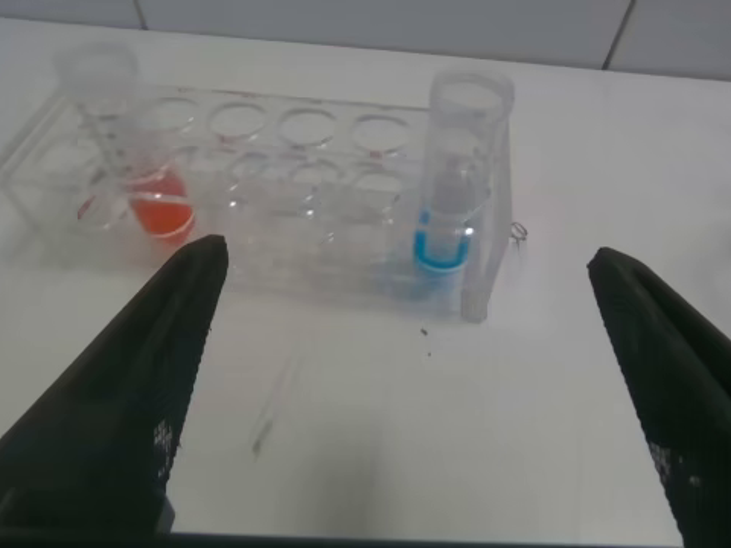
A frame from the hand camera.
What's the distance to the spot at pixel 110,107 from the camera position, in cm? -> 20 centimetres
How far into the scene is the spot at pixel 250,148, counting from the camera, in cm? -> 25 centimetres
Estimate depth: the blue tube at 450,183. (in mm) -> 208 millimetres
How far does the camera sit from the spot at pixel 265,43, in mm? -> 429 millimetres
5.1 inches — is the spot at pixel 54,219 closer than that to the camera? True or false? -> false
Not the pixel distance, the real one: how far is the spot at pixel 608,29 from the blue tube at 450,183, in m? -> 0.28 metres
